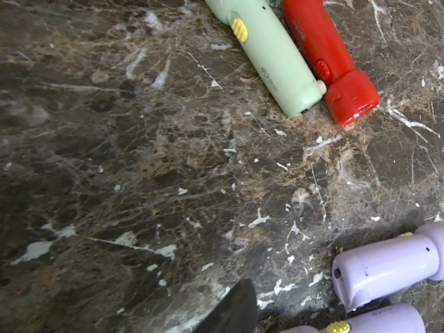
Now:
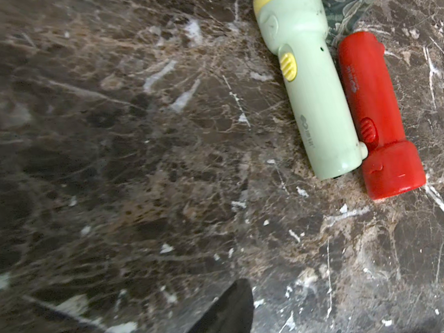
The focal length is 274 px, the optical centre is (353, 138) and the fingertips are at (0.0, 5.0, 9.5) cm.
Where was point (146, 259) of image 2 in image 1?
[169, 201]
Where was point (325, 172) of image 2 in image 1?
[291, 109]
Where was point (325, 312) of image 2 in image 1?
[321, 218]
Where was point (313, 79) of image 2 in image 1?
[263, 34]
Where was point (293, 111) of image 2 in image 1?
[255, 67]
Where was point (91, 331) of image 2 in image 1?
[144, 254]
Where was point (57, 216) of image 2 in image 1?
[92, 181]
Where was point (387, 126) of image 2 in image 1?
[338, 61]
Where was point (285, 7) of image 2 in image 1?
out of view
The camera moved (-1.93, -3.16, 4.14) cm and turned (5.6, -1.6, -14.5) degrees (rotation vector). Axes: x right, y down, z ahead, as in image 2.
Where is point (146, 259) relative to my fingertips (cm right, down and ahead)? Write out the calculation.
In image 1: (169, 201)
Lens distortion: small
Corrected for the turn = (169, 201) rotated by (-5.6, 1.6, 14.5) degrees = (163, 180)
Disparity in y = 180 - 259 = -79 px
Pixels from centre = 180 - 138 = 42 px
Depth = (focal length × move down - pixels from centre × move ahead) / disparity = (274 × (-3.16) - 42 × 4.14) / (-79) = (-865.84 - 173.88) / (-79) = -1039.72 / (-79) = 13.2 cm
Right of the camera ≈ -10.0 cm
Down from the camera ≈ 5.5 cm
From the fingertips = (right, down, depth) - fingertips = (-10.0, 5.5, 13.2) - (0.0, 5.0, 9.5) = (-10.0, 0.5, 3.7) cm
Would closing now pinch that exact spot? no
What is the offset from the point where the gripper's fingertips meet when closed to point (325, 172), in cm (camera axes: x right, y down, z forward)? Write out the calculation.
In image 1: (291, 109)
Lens distortion: small, but non-square pixels can throw off triangulation
Depth by eye ≈ 17.6 cm
Right of the camera ≈ -1.8 cm
Down from the camera ≈ 2.0 cm
From the fingertips = (right, down, depth) - fingertips = (-1.8, 2.0, 17.6) - (0.0, 5.0, 9.5) = (-1.8, -3.0, 8.1) cm
Would closing now pinch that exact spot? no
